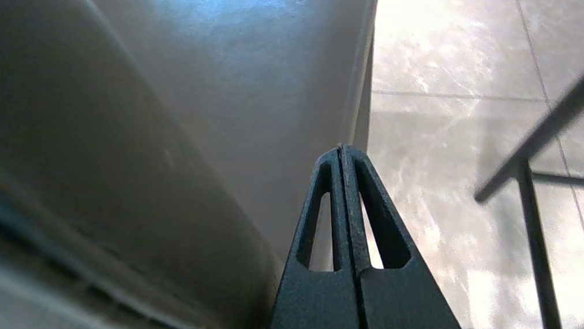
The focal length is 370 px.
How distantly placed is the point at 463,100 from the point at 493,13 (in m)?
0.426

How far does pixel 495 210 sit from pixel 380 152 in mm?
294

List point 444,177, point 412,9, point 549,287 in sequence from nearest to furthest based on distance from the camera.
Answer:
point 549,287 → point 444,177 → point 412,9

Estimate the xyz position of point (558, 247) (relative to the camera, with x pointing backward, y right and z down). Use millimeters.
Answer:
(-734, 550, 171)

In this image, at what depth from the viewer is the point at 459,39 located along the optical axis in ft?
3.761

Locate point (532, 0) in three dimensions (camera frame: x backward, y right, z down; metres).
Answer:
(-1.211, 0.804, -0.546)

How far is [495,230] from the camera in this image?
30.31 inches

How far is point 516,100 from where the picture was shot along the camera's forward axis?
38.27 inches

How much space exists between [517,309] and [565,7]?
1.033 metres

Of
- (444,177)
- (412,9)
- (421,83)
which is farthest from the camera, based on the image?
(412,9)

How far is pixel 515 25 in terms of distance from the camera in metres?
1.148

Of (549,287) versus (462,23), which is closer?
(549,287)

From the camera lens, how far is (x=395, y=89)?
105.5 centimetres

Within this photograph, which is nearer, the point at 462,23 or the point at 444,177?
the point at 444,177

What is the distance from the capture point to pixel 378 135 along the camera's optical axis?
0.964 meters

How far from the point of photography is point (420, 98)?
40.29 inches

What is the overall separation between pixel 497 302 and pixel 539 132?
333 mm

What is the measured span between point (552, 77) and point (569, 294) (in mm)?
621

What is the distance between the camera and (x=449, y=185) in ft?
2.786

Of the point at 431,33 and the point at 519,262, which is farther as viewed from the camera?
the point at 431,33

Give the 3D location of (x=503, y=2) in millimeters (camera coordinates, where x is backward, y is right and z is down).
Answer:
(-1227, 713, -547)

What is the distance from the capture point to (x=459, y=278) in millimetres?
723

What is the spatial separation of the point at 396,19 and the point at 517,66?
414 mm
